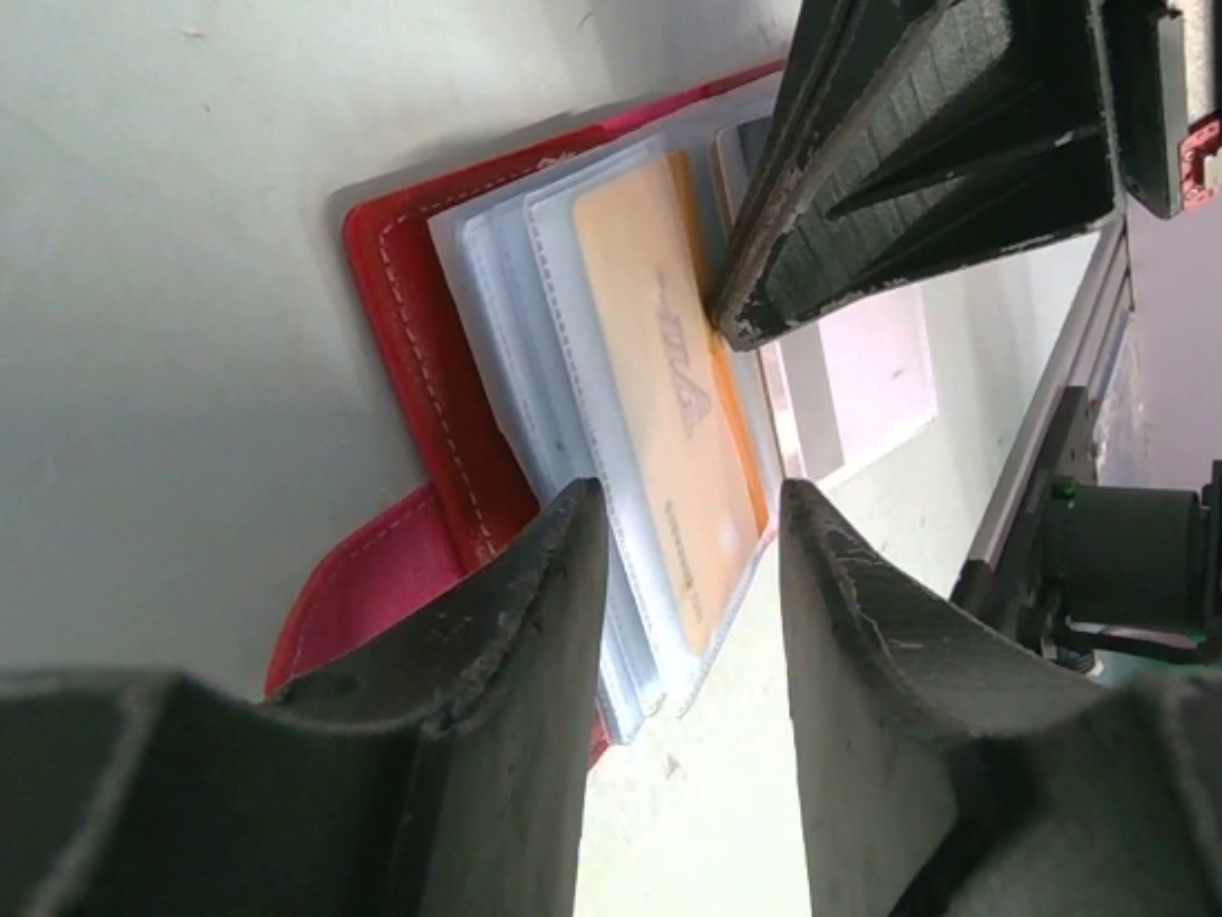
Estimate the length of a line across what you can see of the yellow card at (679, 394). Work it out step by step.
True size ≈ 8.6 cm
Edge pixels: (627, 175), (729, 600)
Size in pixels = √((729 − 627)² + (600 − 175)²) = 437 px
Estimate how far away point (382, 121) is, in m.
0.138
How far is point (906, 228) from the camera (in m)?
0.188
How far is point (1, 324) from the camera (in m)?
0.097
